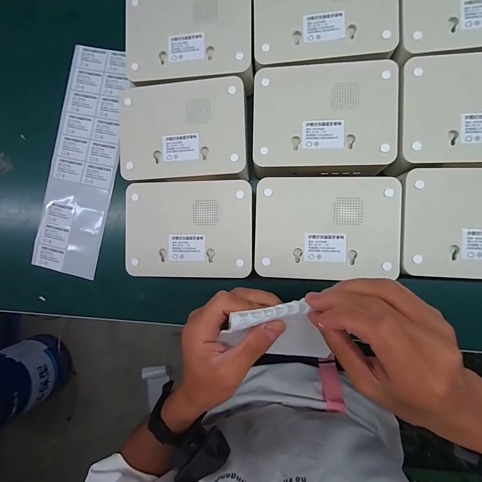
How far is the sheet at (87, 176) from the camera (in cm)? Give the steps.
Opposite edges: (106, 48), (60, 272)
Physical size ≈ 31.0 cm
Size in pixels = √((106 - 60)² + (272 - 48)²) = 229 px
Focal length ≈ 280 px
Depth = focal length × physical size / size in pixels = 280 × 31.0 / 229 = 37.9 cm
